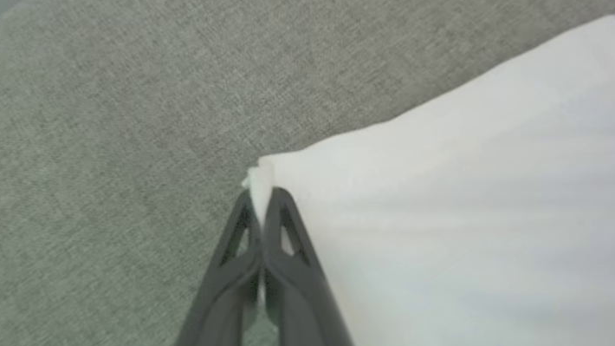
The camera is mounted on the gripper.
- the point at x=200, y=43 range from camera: 6 in
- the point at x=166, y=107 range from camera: 5 in
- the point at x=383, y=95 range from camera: 5 in
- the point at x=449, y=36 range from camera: 6 in
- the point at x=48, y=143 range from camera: 5 in
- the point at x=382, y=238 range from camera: 5 in
